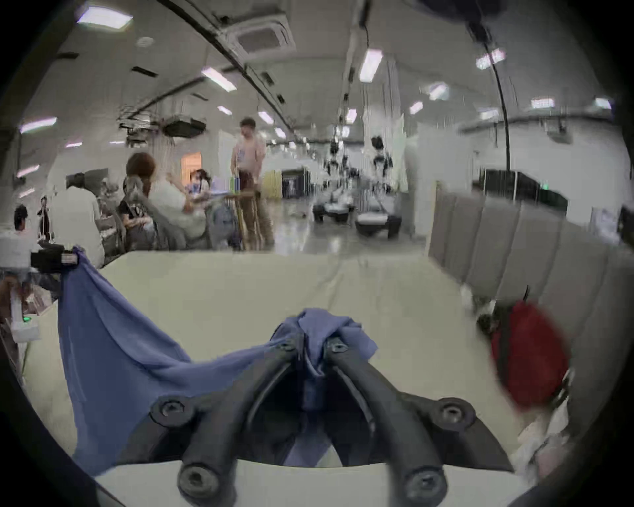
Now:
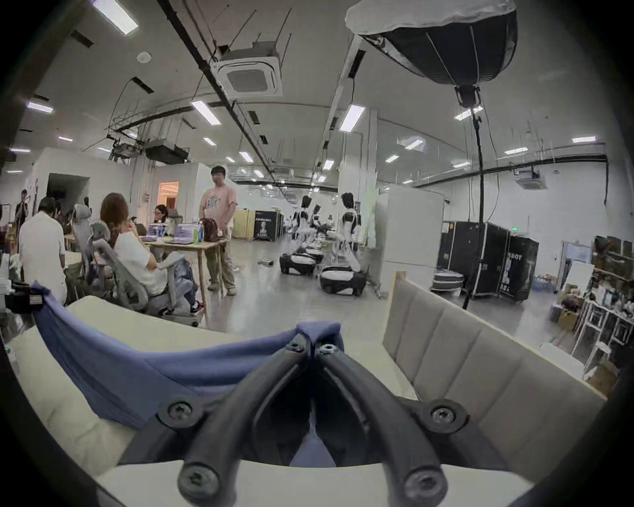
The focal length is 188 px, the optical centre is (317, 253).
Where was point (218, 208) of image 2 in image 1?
[248, 160]
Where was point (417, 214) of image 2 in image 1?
[447, 157]
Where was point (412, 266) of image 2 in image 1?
hidden
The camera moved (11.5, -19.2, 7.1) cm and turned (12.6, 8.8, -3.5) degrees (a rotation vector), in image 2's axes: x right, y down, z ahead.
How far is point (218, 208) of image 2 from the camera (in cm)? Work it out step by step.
In image 1: (248, 160)
Lens distortion: too large to triangulate
Depth by eye ≈ 211.8 cm
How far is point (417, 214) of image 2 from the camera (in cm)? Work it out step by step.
In image 1: (447, 157)
Lens distortion: too large to triangulate
Depth by eye ≈ 264.4 cm
